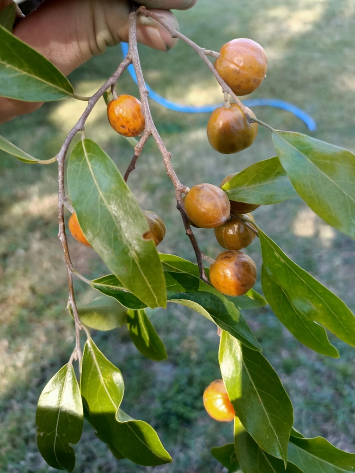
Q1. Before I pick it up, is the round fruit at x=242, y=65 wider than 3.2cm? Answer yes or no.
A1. no

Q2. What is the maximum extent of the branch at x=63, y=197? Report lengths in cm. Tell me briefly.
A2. It measures roughly 12.8cm.

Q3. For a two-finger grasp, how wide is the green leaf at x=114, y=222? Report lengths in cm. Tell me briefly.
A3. Around 2.2cm across.

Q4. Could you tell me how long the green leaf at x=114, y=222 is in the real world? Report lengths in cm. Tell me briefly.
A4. I'd say 6.5cm.

